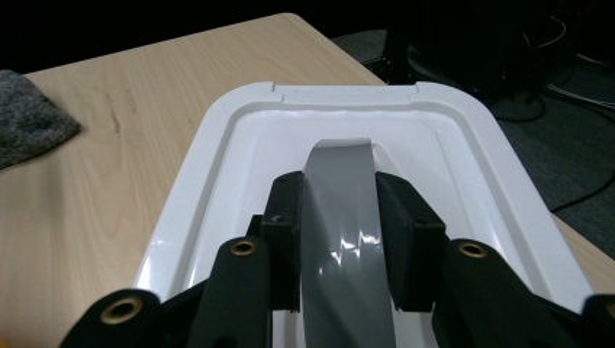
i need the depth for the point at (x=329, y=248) About 8.3cm.
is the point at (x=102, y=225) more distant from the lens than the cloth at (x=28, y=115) Nope.
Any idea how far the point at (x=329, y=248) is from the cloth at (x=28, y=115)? About 41.7cm.
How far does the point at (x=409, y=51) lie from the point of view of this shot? About 158.7cm.
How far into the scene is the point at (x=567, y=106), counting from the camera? About 148.1cm.
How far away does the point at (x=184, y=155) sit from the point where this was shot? About 34.8cm.
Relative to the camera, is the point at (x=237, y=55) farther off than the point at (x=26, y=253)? Yep.
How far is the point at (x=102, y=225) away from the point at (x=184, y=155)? About 10.5cm.
